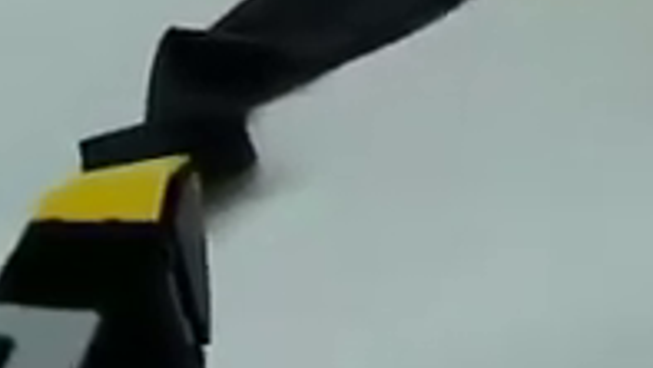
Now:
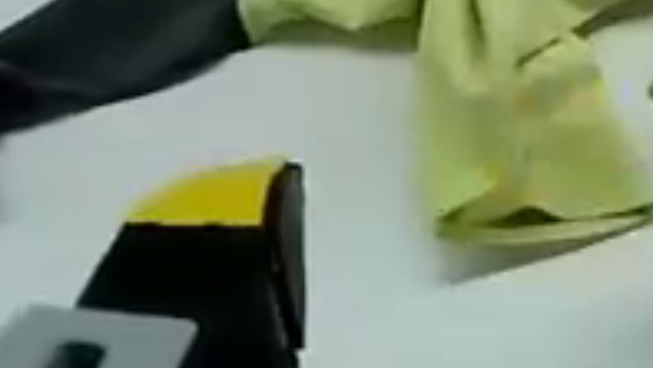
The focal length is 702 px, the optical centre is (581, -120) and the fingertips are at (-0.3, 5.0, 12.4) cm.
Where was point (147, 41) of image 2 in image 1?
out of view
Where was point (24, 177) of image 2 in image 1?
[290, 143]
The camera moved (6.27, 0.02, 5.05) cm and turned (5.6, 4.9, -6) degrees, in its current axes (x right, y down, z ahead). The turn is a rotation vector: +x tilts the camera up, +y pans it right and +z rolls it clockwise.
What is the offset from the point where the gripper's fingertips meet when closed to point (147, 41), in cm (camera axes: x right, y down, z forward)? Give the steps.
In image 1: out of view, so can't triangulate
Depth: about 25.9 cm
Right of the camera: about -19.0 cm
Down from the camera: about 7.1 cm
Offset = (right, down, depth) - fingertips = (-19.0, 7.1, 25.9) - (-0.3, 5.0, 12.4) = (-18.7, 2.1, 13.5) cm
Would closing now pinch that exact spot? no
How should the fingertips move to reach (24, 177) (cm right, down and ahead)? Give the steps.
In image 1: (290, 143)
Lens distortion: too large to triangulate
Depth: about 19.4 cm
Right of the camera: about -22.2 cm
Down from the camera: about 11.9 cm
Offset = (right, down, depth) - fingertips = (-22.2, 11.9, 19.4) - (-0.3, 5.0, 12.4) = (-21.9, 6.9, 7.0) cm
Would closing now pinch that exact spot? no
